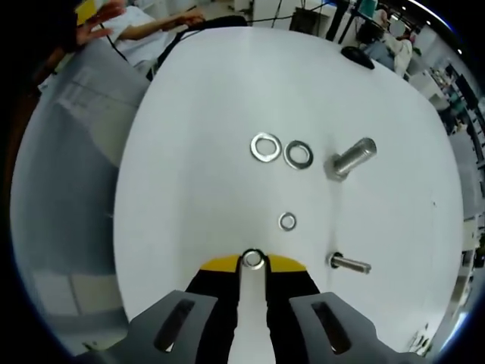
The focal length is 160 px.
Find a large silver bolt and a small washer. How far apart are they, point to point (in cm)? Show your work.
Large silver bolt: at (339, 166), depth ≈ 15.0 cm
Small washer: at (263, 158), depth ≈ 17.0 cm
Difference in the image plane ≈ 8.0 cm
Depth difference = 17.0 - 15.0 = 2.0 cm
Distance = √(difference in the image plane² + depth difference²) = √(8.0² + 2.0²) = 8.2 cm
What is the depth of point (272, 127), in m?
0.181
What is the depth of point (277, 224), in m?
0.154
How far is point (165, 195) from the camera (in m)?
0.158
